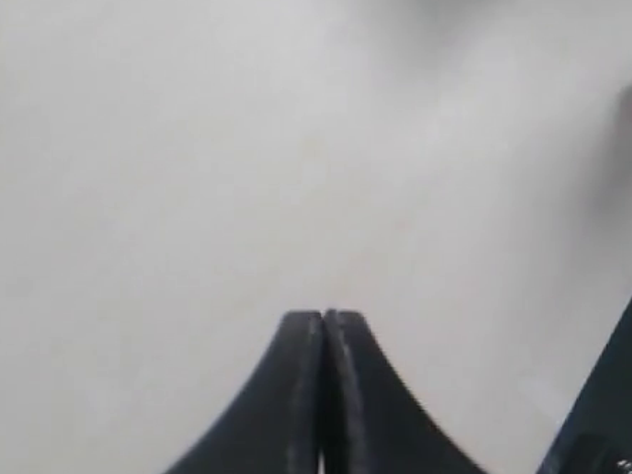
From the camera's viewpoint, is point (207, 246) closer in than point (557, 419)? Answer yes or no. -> Yes.
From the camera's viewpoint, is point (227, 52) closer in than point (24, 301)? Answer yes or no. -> No.
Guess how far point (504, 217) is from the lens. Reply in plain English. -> 449 mm.
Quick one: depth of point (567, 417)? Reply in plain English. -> I'd say 445 mm.
